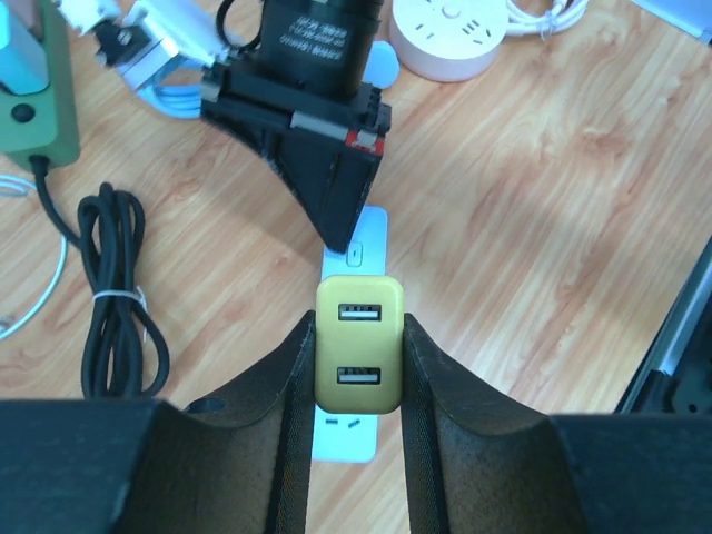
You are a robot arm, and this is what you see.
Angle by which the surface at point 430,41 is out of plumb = 89 degrees
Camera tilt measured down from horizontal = 74 degrees
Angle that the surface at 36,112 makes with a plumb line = 88 degrees
